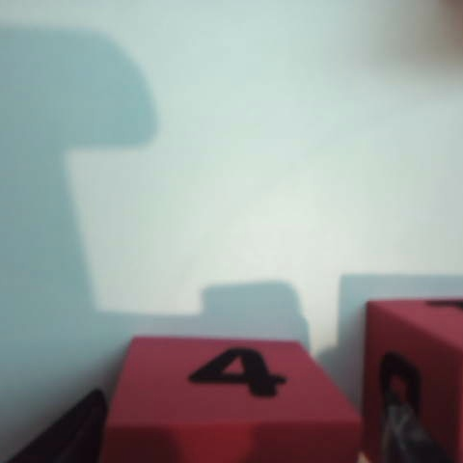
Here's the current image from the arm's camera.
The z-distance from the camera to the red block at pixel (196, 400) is 3 in.
